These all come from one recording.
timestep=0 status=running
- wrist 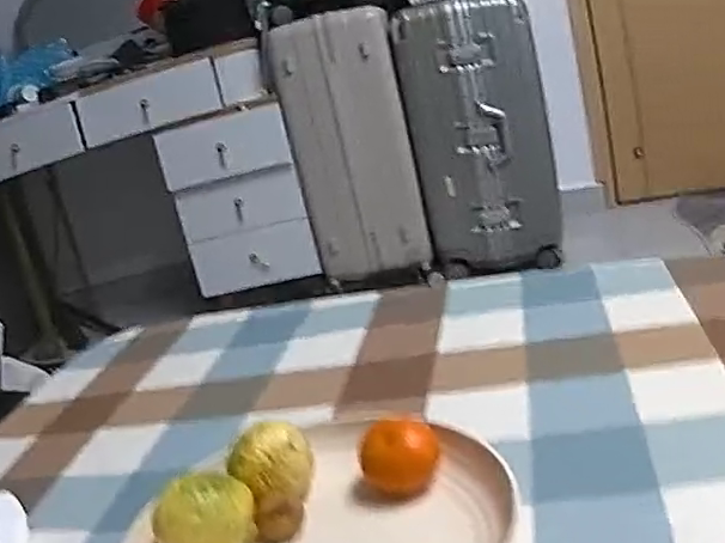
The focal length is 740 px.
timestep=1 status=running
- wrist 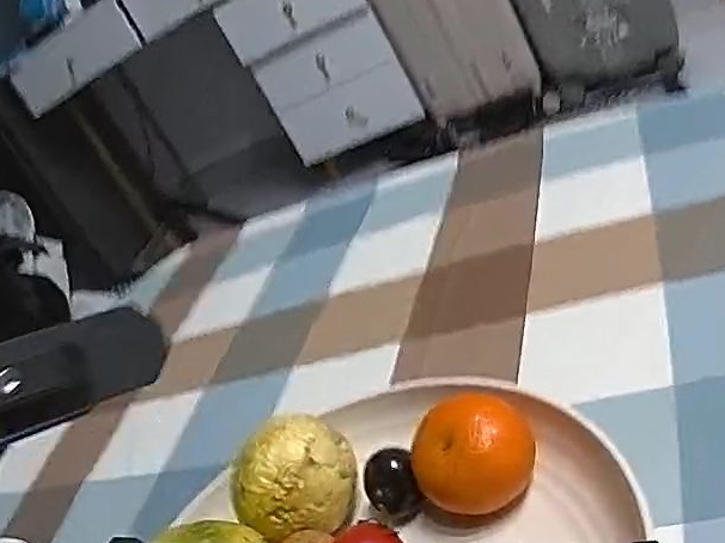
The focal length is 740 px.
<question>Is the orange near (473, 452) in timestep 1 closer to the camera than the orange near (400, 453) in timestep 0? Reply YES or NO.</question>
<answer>YES</answer>
